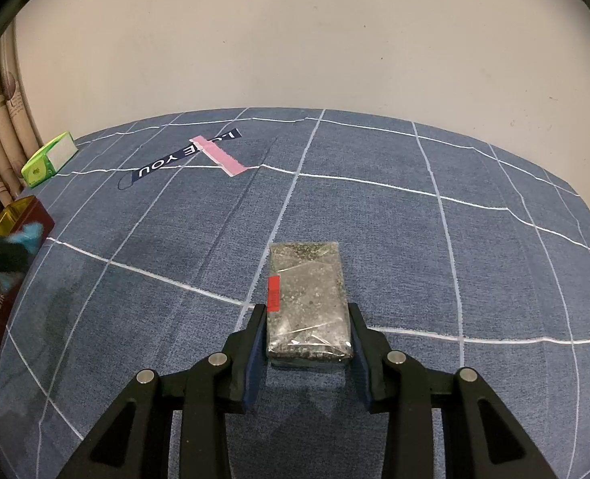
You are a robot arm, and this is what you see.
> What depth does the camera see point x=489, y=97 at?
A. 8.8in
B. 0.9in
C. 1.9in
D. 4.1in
A
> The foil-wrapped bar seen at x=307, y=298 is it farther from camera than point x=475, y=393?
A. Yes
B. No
A
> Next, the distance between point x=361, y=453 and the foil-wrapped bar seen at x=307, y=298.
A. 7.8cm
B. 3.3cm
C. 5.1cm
A
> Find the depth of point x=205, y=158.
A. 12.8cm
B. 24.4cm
B
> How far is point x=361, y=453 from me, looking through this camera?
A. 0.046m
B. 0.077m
B
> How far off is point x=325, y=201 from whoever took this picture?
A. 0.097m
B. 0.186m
B
